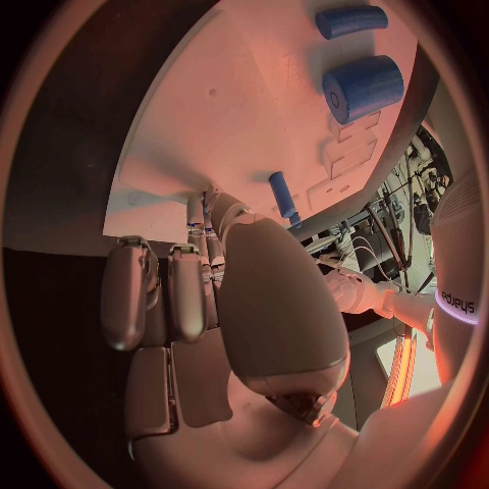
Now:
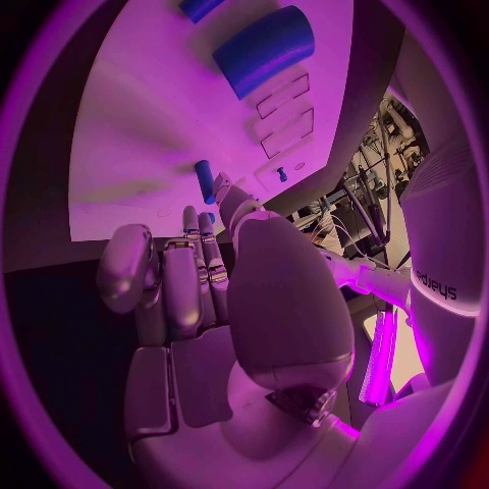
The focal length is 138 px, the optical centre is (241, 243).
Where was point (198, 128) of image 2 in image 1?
[285, 137]
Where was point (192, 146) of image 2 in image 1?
[272, 153]
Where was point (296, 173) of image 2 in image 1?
[339, 195]
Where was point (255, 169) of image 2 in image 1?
[309, 187]
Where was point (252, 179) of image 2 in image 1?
[303, 196]
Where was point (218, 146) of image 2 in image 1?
[293, 159]
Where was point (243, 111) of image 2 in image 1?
[321, 131]
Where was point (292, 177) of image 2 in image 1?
[335, 198]
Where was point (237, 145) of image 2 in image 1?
[307, 161]
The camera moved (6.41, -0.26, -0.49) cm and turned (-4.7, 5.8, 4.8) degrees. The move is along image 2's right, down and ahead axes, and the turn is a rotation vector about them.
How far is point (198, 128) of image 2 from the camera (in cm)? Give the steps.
Same point in image 1: (285, 137)
Lens distortion: too large to triangulate
Depth by eye ≈ 11.1 cm
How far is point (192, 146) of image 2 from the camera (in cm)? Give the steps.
Same point in image 1: (272, 153)
Lens distortion: too large to triangulate
Depth by eye ≈ 12.6 cm
